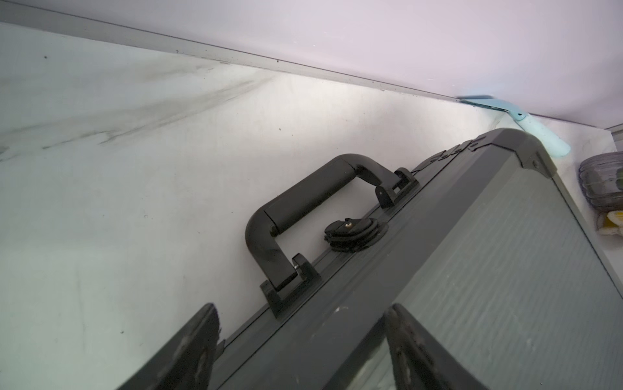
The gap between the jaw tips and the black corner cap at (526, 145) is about 19 cm.
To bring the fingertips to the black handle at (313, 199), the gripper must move 1 cm right, 1 cm up and 9 cm forward.
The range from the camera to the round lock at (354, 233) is 15 cm.
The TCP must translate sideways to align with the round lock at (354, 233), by 3 cm right.
